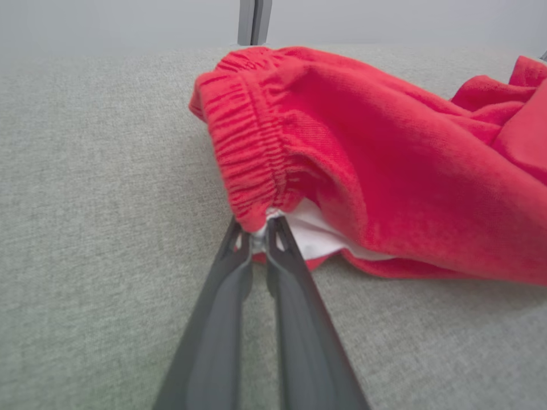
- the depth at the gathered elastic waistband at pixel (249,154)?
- 8 cm
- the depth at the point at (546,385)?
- 12 cm
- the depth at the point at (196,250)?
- 12 cm
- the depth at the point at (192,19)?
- 49 cm
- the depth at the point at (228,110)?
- 8 cm
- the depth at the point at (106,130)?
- 17 cm
